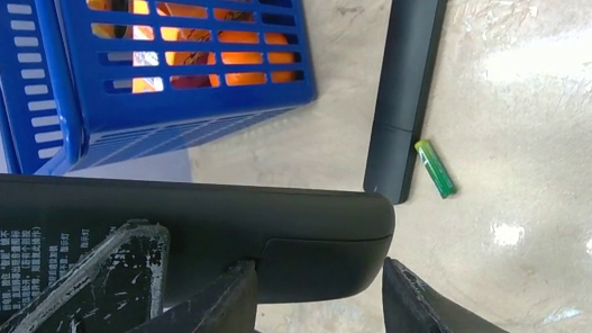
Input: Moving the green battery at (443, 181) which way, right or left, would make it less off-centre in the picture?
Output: Left.
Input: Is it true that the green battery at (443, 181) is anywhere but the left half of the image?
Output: Yes.
